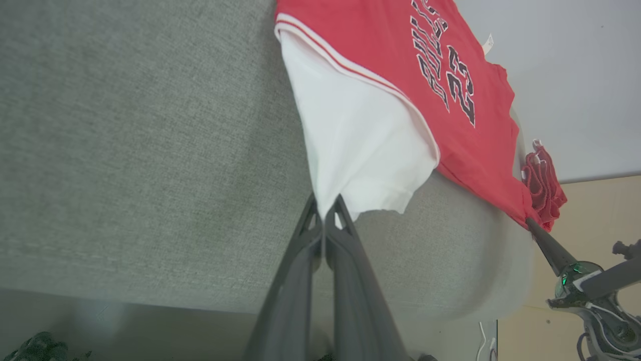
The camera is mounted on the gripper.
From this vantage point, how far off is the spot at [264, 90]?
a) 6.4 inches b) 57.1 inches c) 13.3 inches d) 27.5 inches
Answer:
a)
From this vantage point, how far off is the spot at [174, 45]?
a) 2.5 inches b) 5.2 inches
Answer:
b)
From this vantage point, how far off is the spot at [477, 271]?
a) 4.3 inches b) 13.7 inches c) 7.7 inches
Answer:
b)
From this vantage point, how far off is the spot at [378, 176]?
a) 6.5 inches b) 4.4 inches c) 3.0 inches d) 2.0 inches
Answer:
a)
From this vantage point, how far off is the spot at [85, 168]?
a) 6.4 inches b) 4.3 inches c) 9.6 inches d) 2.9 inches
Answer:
b)
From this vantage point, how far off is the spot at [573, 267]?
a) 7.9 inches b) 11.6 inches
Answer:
b)
